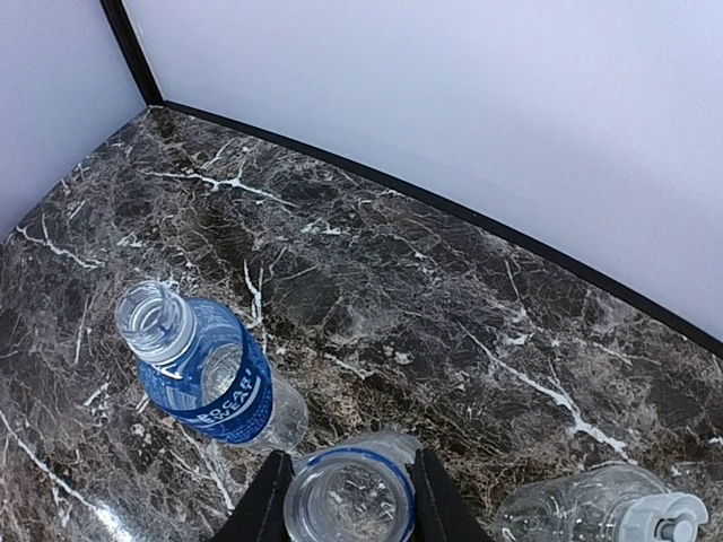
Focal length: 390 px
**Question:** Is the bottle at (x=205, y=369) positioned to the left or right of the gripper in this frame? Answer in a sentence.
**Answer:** To reach the bottle at (x=205, y=369), the hand has to go left.

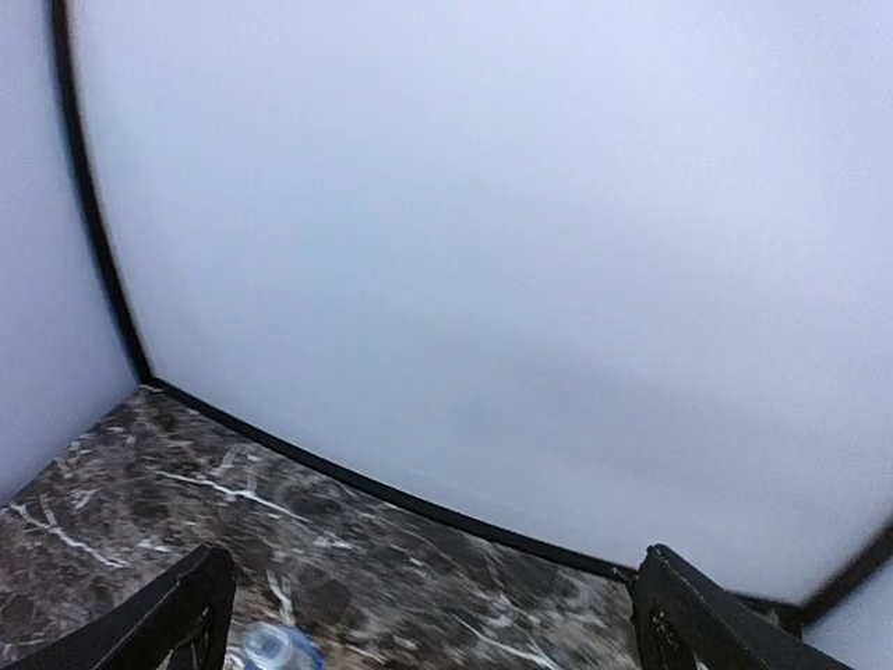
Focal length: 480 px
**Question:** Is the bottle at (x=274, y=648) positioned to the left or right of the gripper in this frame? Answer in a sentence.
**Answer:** To reach the bottle at (x=274, y=648), the hand has to go left.

